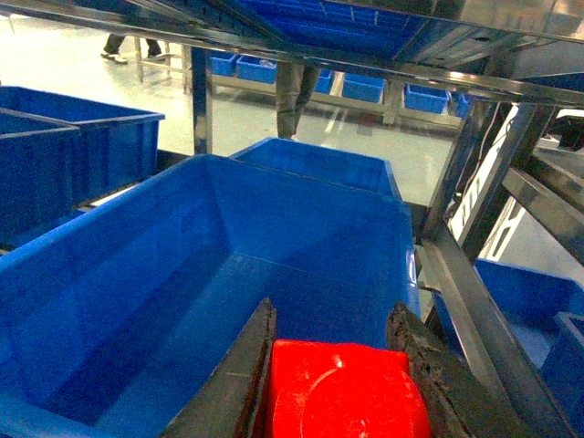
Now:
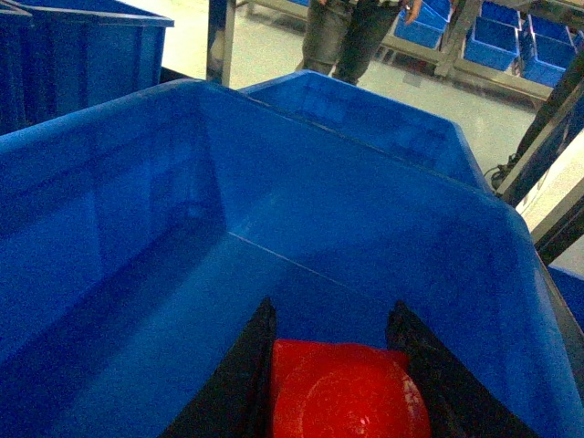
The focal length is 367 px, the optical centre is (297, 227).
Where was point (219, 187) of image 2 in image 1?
[223, 221]
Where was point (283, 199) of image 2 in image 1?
[266, 222]
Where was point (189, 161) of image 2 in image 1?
[202, 206]
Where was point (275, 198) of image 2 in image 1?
[261, 222]
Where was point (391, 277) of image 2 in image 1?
[345, 262]
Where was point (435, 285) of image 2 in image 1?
[373, 261]
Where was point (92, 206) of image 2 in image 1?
[156, 234]
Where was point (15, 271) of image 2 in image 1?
[124, 270]
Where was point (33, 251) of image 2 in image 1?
[131, 258]
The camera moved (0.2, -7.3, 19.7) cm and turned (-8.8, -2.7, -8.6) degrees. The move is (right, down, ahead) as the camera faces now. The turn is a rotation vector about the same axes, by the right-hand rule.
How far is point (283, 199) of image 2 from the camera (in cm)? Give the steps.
In image 1: (266, 222)
Lens distortion: small
Without the rotation = (266, 222) rotated by (8.8, 2.7, 8.6) degrees = (288, 162)
Shift in y = 162 - 199 = -37 px
Pixels from centre = 162 - 227 = -65 px
Depth = (focal length * move down - pixels from centre * move ahead) / shift = (367 * (-7.3) - (-65) * 19.7) / (-37) = (-2679.1 - (-1280.5)) / (-37) = -1398.6 / (-37) = 37.8 cm
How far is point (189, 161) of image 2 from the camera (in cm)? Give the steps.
In image 1: (202, 206)
Lens distortion: small
Without the rotation = (202, 206) rotated by (8.8, 2.7, 8.6) degrees = (227, 136)
Shift in x = 227 - 189 = 38 px
Pixels from centre = 227 - 297 = -70 px
Depth = (focal length * move right - pixels from centre * move ahead) / shift = (367 * 0.2 - (-70) * 19.7) / 38 = (73.4 - (-1379)) / 38 = 1452.4 / 38 = 38.2 cm
